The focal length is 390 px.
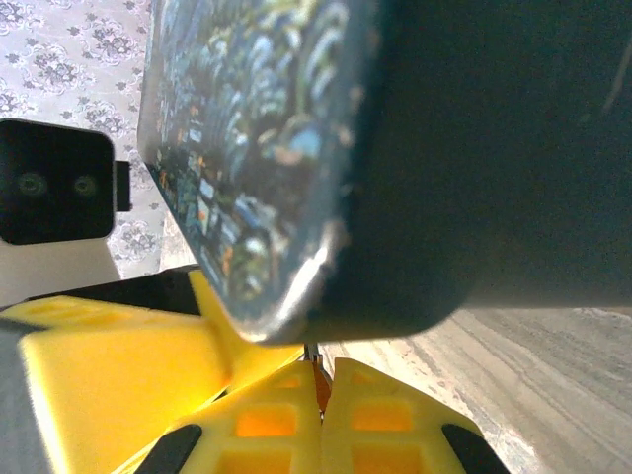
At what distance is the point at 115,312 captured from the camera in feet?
0.301

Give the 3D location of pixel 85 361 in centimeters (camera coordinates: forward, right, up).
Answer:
(7.6, -4.6, -2.5)

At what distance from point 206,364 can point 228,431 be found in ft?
0.069

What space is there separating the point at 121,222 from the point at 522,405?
24.35 inches

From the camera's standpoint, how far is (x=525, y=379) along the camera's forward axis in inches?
3.39

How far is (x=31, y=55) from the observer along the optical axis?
517 mm

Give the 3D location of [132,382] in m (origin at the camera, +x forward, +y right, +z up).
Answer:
(0.078, -0.037, -0.029)

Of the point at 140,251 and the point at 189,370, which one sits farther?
the point at 140,251

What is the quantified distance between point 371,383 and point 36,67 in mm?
648

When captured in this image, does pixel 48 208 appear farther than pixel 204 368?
Yes

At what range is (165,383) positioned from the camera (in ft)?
0.260

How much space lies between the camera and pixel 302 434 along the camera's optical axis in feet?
0.203

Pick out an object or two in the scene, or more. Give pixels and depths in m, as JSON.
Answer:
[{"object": "key", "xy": [317, 363], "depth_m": 0.089}]

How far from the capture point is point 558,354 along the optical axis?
8.1 cm

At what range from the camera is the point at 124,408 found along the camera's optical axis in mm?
76

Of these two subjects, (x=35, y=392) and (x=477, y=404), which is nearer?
(x=35, y=392)

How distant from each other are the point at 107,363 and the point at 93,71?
0.613 metres

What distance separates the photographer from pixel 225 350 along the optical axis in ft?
0.278
